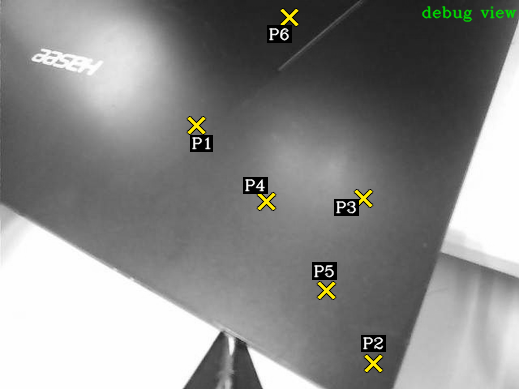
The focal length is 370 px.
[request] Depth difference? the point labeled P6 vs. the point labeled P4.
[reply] 1.8 in
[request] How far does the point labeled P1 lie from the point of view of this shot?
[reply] 5.3 in
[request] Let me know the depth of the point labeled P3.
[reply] 4.2 in
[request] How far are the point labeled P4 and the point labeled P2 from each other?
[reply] 2.0 in
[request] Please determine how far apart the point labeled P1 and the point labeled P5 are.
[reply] 3.0 in
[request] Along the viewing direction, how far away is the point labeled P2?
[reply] 3.4 in
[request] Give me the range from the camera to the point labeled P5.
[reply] 3.7 in
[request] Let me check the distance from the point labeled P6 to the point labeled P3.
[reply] 3.7 in
